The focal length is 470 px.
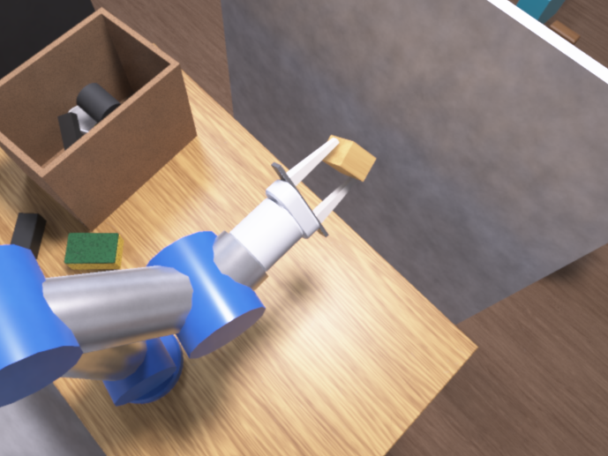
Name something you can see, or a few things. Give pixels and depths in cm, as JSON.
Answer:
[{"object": "block", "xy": [29, 232], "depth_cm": 86.2}, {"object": "cylinder", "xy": [96, 101], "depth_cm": 85.8}]

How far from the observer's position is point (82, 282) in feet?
1.475

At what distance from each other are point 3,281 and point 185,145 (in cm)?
64.3

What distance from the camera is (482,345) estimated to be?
68.06 inches

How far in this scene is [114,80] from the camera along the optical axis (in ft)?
3.203

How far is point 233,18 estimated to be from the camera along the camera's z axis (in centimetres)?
120.1

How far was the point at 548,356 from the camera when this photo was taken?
5.676 feet

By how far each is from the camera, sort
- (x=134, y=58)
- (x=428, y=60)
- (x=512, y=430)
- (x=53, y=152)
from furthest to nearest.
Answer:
1. (x=512, y=430)
2. (x=53, y=152)
3. (x=134, y=58)
4. (x=428, y=60)

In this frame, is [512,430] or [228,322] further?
[512,430]

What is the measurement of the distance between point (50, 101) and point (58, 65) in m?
0.075

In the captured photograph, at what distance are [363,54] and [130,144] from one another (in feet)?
1.572

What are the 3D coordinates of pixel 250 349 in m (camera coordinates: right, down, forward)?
(-0.098, 0.222, 0.844)

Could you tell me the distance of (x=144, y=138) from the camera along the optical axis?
86.3 centimetres

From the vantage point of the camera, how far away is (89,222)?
2.904ft

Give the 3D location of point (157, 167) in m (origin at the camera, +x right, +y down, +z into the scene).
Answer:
(-0.305, -0.126, 0.961)

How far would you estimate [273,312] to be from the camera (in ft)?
2.868

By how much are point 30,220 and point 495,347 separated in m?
1.559

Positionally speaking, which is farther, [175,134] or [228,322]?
[175,134]
